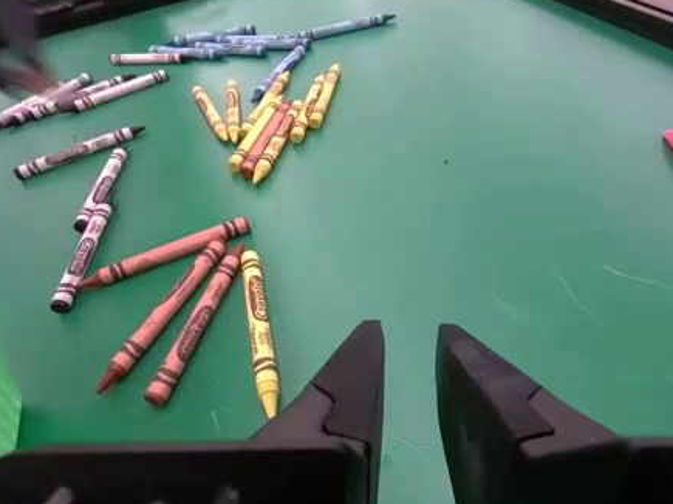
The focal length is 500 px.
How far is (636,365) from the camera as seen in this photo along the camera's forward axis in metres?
0.193

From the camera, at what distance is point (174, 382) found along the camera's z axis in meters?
0.216

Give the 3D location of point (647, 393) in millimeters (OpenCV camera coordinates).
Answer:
(118, 53, 183)

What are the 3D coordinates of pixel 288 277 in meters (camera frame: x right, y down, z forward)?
(-0.024, 0.013, 0.258)

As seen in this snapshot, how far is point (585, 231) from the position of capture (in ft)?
0.826

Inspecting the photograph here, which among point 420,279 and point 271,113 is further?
point 271,113

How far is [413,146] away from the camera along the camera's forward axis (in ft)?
1.085

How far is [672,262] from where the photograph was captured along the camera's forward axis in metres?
0.228

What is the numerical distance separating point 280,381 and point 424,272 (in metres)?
0.087

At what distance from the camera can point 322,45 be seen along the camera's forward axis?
1.552 feet

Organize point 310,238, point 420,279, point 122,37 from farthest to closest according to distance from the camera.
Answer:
point 122,37, point 310,238, point 420,279

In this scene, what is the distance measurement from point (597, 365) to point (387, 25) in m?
0.395

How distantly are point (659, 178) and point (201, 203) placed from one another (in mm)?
265

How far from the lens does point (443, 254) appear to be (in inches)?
10.03

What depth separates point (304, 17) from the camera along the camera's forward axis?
0.534m

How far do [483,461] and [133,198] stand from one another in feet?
1.004

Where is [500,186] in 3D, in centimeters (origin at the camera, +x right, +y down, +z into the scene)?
(9.5, -3.8, 28.8)

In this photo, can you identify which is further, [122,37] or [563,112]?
[122,37]

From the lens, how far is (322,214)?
0.958 ft

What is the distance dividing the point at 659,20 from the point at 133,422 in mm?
453

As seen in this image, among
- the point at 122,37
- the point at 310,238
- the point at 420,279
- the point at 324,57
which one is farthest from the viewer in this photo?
the point at 122,37

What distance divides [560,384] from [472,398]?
0.137 meters

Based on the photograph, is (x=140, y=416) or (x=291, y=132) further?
(x=291, y=132)
